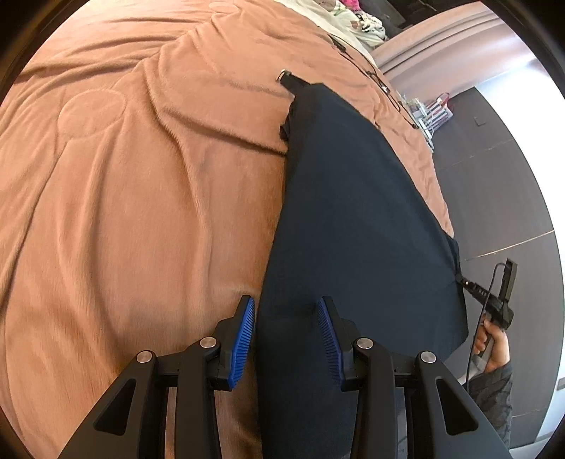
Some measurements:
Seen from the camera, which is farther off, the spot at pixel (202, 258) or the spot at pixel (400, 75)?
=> The spot at pixel (400, 75)
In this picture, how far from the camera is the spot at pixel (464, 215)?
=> 104.4 cm
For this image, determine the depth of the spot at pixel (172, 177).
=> 11.0 cm
